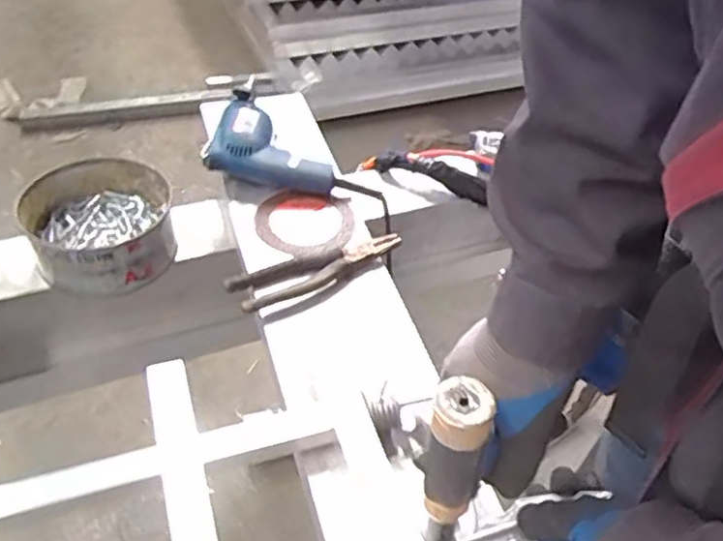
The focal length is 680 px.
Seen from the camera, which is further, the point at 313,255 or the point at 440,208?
the point at 440,208

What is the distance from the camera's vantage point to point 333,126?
203.1 cm

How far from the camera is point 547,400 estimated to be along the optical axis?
40.3cm

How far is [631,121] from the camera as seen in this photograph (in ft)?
1.194

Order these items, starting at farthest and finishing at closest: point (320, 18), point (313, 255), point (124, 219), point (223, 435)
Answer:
1. point (320, 18)
2. point (124, 219)
3. point (313, 255)
4. point (223, 435)

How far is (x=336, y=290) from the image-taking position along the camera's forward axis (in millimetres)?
734

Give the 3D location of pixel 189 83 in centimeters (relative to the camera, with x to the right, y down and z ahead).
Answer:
(-56.8, -61.6, 227.5)

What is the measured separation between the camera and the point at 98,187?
86.7 cm

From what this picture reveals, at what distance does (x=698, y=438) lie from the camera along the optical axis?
1.289 feet

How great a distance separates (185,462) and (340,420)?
13.2cm

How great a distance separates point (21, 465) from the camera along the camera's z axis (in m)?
1.328

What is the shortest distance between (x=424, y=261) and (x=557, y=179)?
1.978 feet

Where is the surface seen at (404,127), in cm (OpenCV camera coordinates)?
(13.0, -43.4, 207.0)

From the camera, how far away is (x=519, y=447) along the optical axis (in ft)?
1.344

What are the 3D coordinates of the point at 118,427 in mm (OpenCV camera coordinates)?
(-496, 320, 1391)

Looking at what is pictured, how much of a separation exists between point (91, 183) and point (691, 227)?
77.5 cm

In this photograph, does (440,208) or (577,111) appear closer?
(577,111)

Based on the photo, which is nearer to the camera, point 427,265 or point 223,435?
point 223,435

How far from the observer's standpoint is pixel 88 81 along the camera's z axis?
2.323 meters

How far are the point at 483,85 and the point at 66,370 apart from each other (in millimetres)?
1656

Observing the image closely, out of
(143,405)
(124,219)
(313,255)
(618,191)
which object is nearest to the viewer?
(618,191)

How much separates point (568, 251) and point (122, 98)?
6.834ft

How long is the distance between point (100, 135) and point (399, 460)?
182.0 cm
